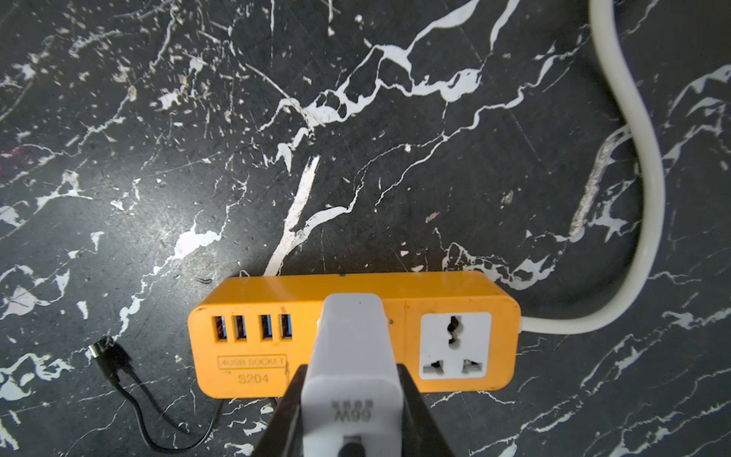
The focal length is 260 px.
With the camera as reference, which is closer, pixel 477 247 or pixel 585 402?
pixel 477 247

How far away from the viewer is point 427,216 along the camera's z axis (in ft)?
0.45

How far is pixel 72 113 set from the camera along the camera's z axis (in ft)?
0.40

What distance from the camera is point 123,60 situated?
11.8 cm

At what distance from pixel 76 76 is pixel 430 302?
0.625ft

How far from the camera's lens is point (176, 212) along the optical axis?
0.440 ft

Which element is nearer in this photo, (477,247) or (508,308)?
(508,308)

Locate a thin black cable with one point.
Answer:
(128, 396)

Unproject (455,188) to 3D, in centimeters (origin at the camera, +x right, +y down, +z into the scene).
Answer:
(5.2, -2.1, 13.3)

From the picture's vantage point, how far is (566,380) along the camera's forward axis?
15.8 centimetres

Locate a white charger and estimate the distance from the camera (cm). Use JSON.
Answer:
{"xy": [353, 336], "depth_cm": 9.2}

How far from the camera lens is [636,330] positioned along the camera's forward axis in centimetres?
15.1

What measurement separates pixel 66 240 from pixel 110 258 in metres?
0.02

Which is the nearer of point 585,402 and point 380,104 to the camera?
point 380,104

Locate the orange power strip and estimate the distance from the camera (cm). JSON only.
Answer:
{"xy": [395, 292], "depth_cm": 11.8}

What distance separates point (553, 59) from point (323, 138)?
114 mm

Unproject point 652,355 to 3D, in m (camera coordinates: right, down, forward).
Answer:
(0.181, 0.070, 0.155)

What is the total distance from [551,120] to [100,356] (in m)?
0.27

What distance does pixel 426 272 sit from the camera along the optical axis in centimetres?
14.2

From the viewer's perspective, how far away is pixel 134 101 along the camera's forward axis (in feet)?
0.40
